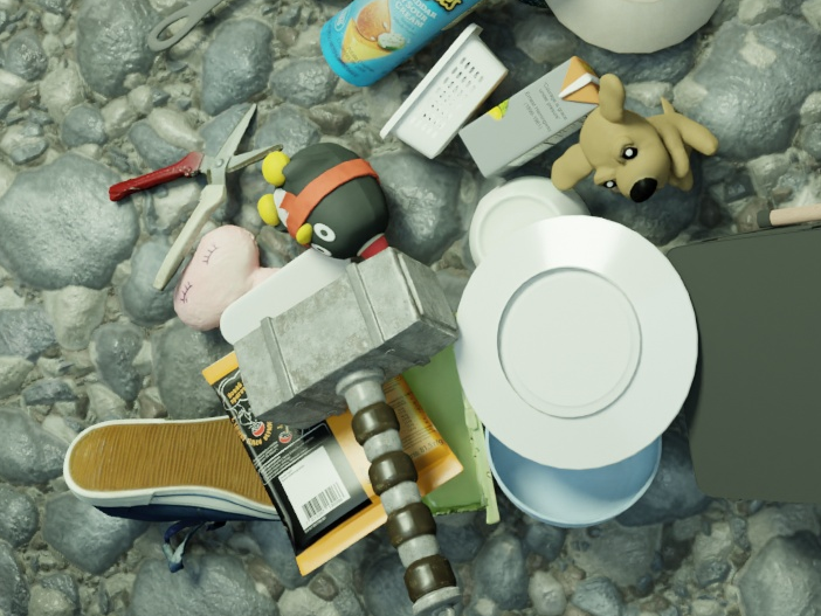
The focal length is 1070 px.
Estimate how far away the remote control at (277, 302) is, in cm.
100.0
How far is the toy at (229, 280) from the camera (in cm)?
101.8
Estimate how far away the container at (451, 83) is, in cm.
96.3
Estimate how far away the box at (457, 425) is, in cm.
97.7
